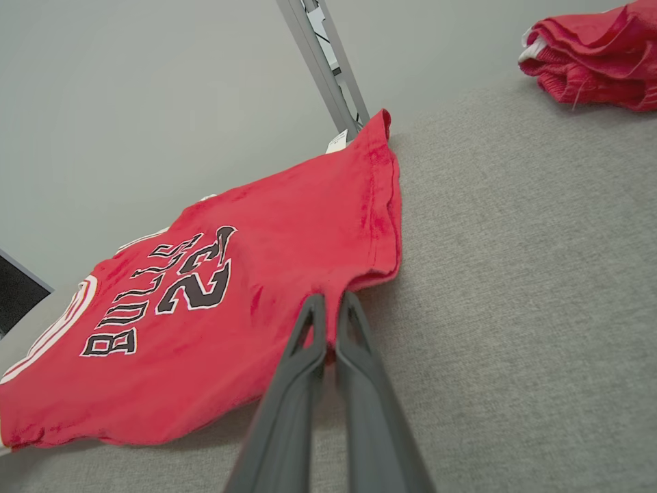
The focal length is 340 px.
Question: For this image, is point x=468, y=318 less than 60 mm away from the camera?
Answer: no

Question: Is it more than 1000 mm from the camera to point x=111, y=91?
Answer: no

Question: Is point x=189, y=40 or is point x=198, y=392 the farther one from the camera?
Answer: Between point x=189, y=40 and point x=198, y=392, the one lying at greater depth is point x=189, y=40.

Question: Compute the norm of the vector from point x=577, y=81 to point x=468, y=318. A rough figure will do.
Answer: The actual distance between point x=577, y=81 and point x=468, y=318 is close to 173 mm.

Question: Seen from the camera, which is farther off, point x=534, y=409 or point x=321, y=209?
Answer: Of point x=534, y=409 and point x=321, y=209, the more distant from the viewpoint is point x=321, y=209.

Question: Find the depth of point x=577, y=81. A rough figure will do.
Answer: The camera sees point x=577, y=81 at a depth of 211 mm.

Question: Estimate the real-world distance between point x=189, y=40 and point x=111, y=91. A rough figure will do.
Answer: Measured in 3D, the distance from point x=189, y=40 to point x=111, y=91 is 194 mm.

